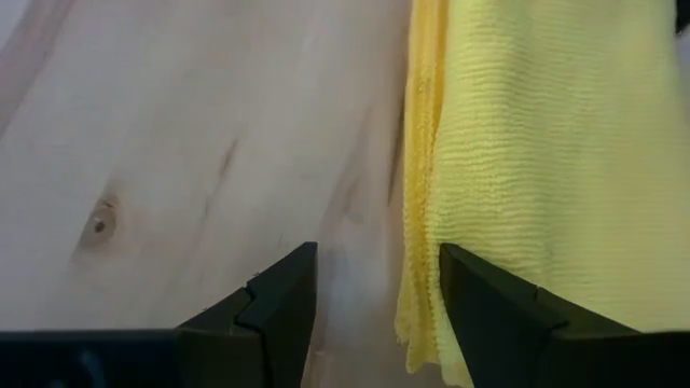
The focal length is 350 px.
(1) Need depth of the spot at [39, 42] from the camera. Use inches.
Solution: 4.2 inches
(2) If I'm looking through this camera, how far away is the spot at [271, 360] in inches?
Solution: 2.5 inches
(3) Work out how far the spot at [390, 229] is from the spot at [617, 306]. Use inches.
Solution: 3.3 inches
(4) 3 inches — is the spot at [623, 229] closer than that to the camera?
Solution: no
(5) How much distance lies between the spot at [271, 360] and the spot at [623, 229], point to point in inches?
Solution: 5.1 inches
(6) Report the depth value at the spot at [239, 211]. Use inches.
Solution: 4.3 inches
